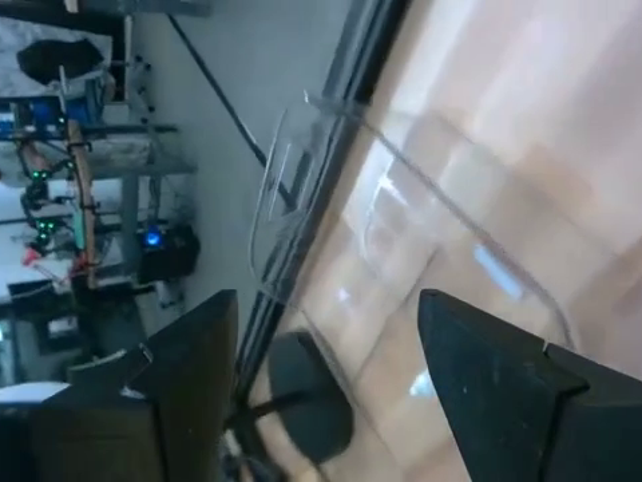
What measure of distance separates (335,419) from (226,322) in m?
0.403

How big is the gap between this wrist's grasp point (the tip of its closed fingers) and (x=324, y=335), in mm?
392

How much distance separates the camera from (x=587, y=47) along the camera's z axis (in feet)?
0.757

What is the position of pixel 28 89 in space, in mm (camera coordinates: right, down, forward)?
(-2289, -1190, 3245)

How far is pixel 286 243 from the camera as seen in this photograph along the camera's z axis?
50.3 centimetres

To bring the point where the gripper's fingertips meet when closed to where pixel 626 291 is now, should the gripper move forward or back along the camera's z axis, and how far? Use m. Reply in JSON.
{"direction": "forward", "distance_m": 0.123}

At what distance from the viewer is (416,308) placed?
0.364 m

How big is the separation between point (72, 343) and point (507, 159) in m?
4.544

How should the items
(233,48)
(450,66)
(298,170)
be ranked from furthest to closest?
1. (233,48)
2. (298,170)
3. (450,66)

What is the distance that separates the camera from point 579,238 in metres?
0.248

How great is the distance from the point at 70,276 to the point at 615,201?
4.312 metres

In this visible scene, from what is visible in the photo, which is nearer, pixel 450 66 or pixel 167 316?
pixel 450 66

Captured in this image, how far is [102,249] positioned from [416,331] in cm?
401.3

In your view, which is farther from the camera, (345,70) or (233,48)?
(233,48)

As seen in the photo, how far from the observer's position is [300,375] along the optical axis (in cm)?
50.2

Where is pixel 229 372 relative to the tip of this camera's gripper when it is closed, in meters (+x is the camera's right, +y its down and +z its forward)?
(-0.025, 0.012, -0.013)

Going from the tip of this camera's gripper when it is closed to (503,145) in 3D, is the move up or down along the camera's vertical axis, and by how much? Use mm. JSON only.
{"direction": "up", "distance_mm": 78}

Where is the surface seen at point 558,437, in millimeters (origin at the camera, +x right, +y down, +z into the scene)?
(33, 27, 61)

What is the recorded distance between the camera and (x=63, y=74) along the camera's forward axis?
325.9 centimetres

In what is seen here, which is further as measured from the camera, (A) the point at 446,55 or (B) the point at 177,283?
(B) the point at 177,283

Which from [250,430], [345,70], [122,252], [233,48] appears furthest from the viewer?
[122,252]

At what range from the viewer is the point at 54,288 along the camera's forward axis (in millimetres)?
3902

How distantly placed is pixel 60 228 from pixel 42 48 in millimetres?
1349

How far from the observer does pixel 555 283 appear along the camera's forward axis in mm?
263

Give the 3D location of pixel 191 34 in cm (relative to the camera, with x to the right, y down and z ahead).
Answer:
(-90.7, -145.1, 298.6)

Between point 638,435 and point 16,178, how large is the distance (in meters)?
3.981

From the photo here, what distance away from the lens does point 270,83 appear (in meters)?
2.176
